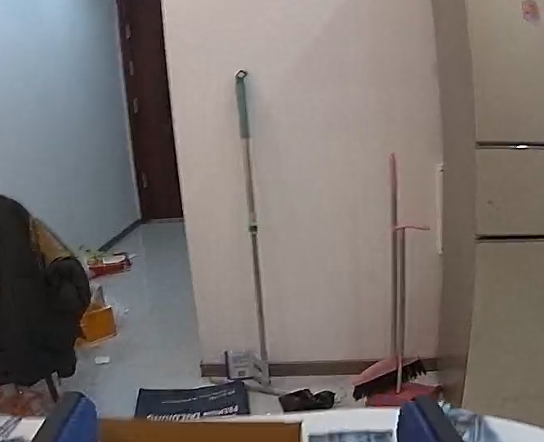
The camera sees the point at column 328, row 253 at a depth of 1.8 meters.
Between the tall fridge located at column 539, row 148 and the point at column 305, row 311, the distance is 1.1 meters.
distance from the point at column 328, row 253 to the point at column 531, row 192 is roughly 0.8 meters
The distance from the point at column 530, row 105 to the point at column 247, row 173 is 1.0 meters.
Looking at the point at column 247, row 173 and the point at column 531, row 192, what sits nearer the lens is the point at column 531, row 192.
